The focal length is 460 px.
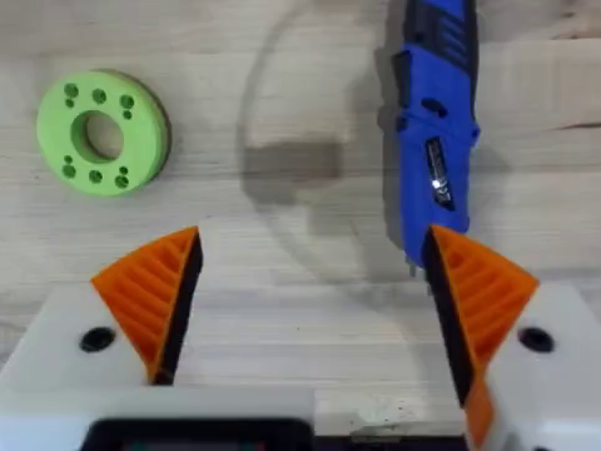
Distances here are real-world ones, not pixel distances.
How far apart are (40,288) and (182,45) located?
0.236 metres

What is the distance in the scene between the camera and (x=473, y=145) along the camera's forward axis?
33.4 cm

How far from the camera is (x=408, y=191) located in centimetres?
31.0

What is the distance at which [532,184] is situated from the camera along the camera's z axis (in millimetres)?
342

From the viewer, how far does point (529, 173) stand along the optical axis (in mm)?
339

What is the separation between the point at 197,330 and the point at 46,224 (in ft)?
0.487

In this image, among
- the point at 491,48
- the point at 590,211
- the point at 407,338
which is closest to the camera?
the point at 491,48

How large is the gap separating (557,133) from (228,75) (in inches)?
9.48

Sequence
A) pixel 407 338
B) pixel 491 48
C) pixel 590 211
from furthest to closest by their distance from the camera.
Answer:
pixel 407 338 > pixel 590 211 > pixel 491 48

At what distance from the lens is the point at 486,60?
31.5 cm

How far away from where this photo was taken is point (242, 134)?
13.34 inches

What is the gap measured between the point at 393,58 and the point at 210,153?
0.147m

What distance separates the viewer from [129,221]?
36.5cm

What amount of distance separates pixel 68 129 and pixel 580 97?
36.1 cm

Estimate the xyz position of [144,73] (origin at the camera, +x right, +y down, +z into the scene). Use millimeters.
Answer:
(-112, -109, 327)

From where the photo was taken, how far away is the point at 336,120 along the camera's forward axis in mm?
332

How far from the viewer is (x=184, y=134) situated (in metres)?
0.341

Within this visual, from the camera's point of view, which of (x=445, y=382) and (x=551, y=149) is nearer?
(x=551, y=149)

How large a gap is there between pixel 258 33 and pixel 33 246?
0.249 m

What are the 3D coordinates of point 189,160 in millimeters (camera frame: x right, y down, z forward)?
(-84, -49, 347)

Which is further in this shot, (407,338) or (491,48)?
(407,338)

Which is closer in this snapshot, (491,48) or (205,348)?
(491,48)

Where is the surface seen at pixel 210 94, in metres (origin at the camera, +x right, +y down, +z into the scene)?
(-0.065, -0.095, 0.330)
